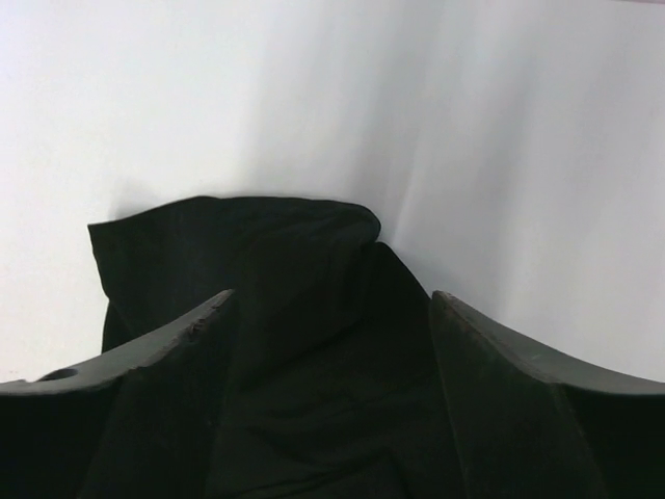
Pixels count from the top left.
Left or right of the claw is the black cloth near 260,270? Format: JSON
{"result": "left"}
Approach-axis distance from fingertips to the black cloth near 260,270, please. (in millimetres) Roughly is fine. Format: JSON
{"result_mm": 40}
